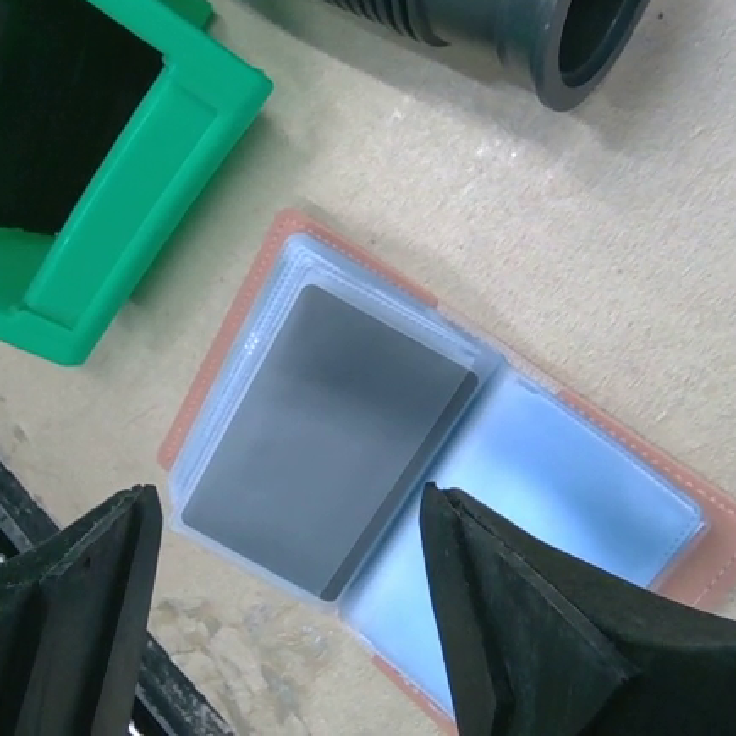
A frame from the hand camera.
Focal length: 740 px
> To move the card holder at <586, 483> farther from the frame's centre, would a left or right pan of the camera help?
Left
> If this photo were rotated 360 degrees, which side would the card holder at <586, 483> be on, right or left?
Right
